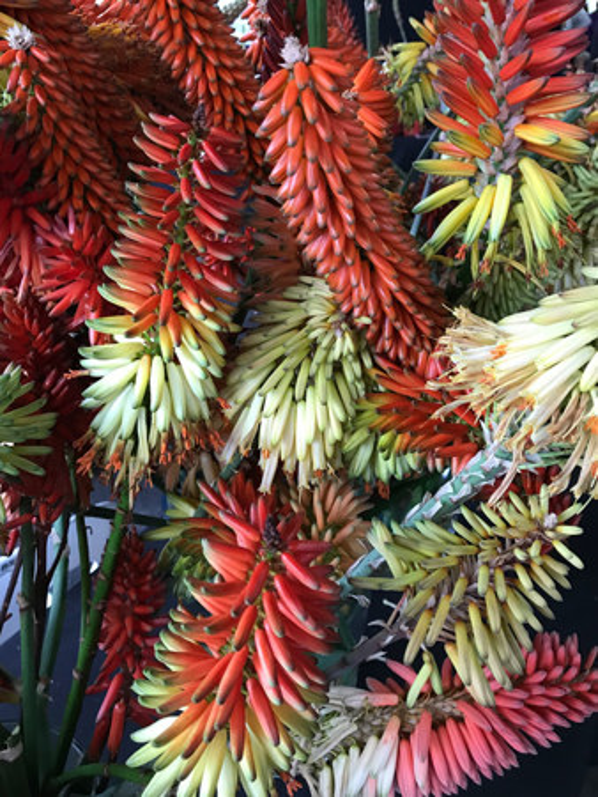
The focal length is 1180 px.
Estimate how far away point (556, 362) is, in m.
0.390
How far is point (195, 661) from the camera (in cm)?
46.7
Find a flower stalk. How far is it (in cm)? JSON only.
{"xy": [92, 629], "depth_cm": 54.8}
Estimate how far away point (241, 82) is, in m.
0.531
